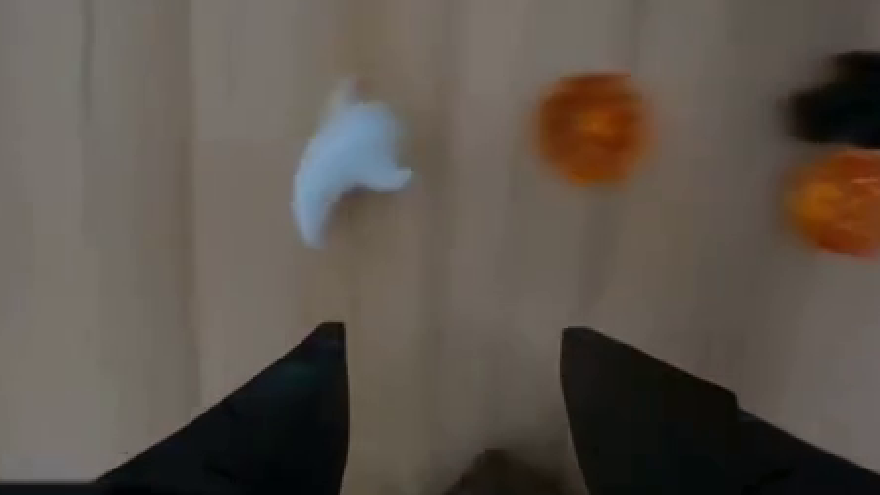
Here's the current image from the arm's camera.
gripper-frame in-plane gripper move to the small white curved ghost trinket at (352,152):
0.024 m left, then 0.027 m up.
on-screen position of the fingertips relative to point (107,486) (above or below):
Above.
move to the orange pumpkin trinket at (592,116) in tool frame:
0.026 m right, then 0.036 m up, then 0.037 m forward.
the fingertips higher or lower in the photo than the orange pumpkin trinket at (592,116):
Lower.
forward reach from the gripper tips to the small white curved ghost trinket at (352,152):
0.041 m.
